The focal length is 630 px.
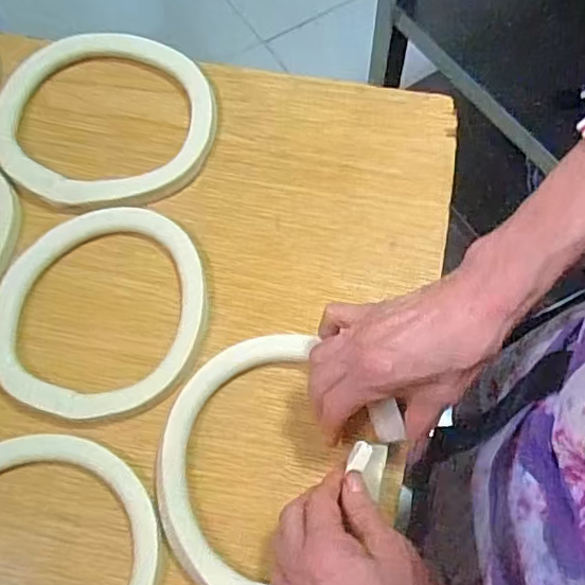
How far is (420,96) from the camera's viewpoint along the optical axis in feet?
1.872

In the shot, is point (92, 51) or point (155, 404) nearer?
point (155, 404)

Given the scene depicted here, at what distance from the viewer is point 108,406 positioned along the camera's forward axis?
461 mm

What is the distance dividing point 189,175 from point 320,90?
14.7 centimetres

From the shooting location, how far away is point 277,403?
1.510ft

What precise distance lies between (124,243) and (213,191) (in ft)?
0.289

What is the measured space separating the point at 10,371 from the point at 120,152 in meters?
0.218

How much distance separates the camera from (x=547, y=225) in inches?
13.99

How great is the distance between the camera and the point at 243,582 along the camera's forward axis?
1.303 feet

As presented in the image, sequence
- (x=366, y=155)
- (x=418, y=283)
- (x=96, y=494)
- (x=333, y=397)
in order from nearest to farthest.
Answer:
(x=333, y=397) → (x=96, y=494) → (x=418, y=283) → (x=366, y=155)

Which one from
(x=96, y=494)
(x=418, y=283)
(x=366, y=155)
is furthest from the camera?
(x=366, y=155)

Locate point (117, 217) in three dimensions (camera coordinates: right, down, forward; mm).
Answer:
(-146, -62, 523)

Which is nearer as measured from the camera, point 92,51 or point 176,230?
point 176,230

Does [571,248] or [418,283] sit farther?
[418,283]

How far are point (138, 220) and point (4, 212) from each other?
0.120 m

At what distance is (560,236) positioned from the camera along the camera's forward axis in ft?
1.139

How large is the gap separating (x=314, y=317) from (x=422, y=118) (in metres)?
0.215

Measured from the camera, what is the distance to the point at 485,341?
0.359m

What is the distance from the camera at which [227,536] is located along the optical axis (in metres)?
0.424

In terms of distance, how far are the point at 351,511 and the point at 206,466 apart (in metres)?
0.121

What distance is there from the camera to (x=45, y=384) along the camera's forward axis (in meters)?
0.467

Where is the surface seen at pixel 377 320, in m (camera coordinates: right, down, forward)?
(0.053, 0.017, 0.386)

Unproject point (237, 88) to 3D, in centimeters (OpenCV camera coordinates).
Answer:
(-5.1, -19.1, 58.8)
